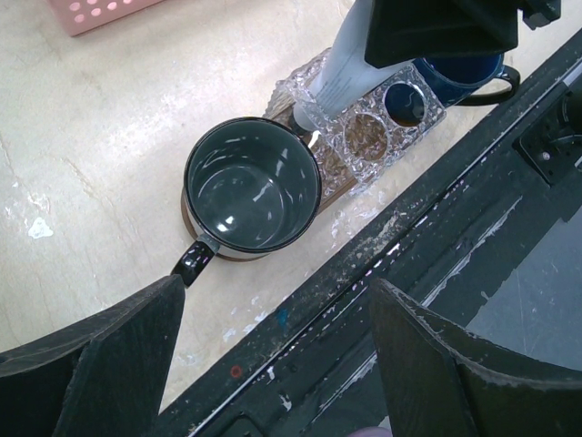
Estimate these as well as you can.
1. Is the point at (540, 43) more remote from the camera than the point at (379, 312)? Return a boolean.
true
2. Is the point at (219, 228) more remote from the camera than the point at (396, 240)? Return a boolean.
false
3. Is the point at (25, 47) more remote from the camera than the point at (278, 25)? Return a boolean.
false
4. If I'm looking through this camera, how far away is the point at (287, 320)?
360 mm
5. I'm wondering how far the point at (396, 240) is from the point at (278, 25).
254 mm
